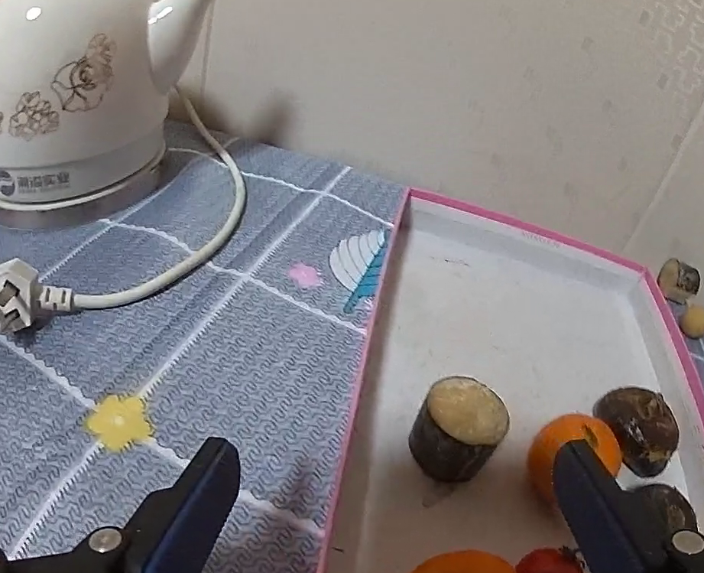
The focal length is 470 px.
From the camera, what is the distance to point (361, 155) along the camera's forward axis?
0.38m

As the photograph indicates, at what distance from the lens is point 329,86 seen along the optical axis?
35.6 centimetres

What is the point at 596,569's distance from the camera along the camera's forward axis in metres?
0.07

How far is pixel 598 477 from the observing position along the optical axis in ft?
0.28

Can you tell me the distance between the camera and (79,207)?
26.0cm

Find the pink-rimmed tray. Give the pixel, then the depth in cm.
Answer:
(357, 393), 16.9 cm

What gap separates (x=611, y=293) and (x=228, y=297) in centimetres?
26.3

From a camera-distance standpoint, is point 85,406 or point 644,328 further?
point 644,328

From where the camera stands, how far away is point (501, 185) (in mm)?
356

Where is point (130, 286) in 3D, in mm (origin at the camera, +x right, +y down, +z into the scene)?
(-117, -1, 228)

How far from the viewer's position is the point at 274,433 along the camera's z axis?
0.18 m

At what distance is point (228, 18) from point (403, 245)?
24.9 cm

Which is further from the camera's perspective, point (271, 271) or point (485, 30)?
point (485, 30)

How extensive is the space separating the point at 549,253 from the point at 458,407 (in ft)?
0.58

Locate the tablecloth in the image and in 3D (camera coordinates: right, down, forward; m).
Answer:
[40,362], at (-0.145, 0.032, 0.181)

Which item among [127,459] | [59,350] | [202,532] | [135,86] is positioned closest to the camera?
[202,532]

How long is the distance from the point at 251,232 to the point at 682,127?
0.32 m

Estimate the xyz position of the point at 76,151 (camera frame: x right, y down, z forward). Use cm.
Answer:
(-16.5, -8.1, 23.7)

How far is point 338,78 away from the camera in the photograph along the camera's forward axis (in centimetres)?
34.9
